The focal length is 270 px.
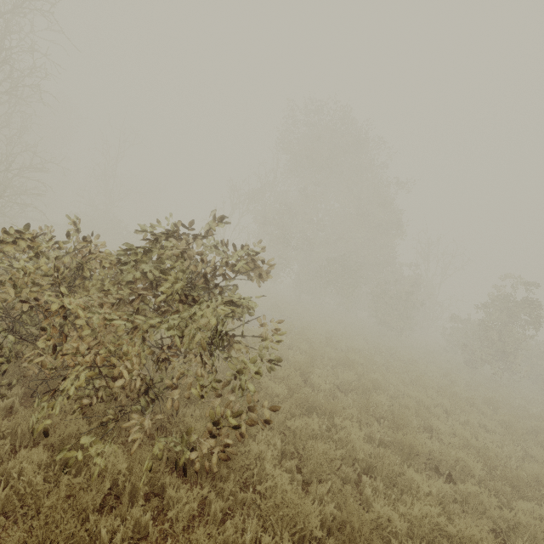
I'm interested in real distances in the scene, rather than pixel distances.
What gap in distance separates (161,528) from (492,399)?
12.8 m

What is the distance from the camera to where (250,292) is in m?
24.5

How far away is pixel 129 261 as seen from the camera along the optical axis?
384 centimetres

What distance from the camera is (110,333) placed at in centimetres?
417

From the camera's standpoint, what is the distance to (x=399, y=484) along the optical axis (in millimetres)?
4836

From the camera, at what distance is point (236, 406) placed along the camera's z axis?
3.88 metres

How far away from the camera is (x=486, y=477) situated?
5539mm

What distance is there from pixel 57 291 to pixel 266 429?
4.30m

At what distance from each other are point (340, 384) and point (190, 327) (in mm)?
7308

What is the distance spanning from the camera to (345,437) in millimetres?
5719

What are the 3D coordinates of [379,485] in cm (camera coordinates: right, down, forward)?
(183, 365, 464)

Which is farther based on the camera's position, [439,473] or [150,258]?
[439,473]

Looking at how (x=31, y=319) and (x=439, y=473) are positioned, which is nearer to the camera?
(x=31, y=319)

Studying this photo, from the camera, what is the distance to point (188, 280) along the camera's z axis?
174 inches

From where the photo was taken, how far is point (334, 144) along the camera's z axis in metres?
23.2

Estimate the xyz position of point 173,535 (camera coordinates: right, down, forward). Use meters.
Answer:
(-1.14, 3.06, 3.16)

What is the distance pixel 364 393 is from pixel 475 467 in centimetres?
322

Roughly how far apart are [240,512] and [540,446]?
33.0 feet

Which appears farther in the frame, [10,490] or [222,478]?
[222,478]

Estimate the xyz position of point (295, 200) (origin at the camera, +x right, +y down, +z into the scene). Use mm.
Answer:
(2438, -7493, 28375)

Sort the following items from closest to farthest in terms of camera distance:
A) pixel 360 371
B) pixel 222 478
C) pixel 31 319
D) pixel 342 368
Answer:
1. pixel 222 478
2. pixel 31 319
3. pixel 360 371
4. pixel 342 368

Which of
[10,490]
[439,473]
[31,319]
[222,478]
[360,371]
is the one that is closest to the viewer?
[10,490]
